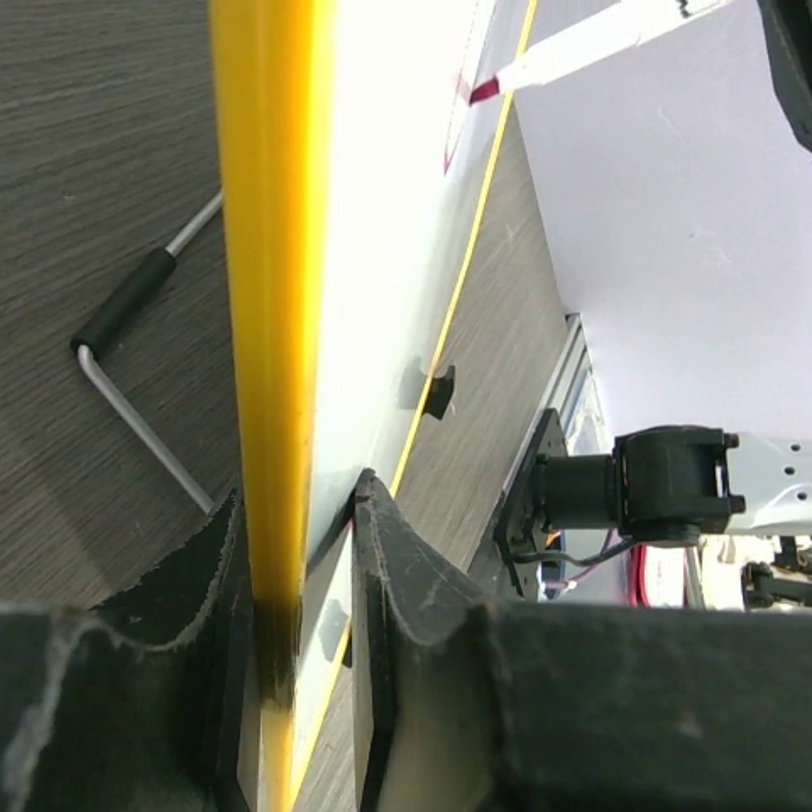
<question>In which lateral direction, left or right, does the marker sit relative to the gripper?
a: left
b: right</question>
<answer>b</answer>
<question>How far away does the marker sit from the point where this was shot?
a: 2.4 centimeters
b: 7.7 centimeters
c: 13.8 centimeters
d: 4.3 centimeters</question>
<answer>c</answer>
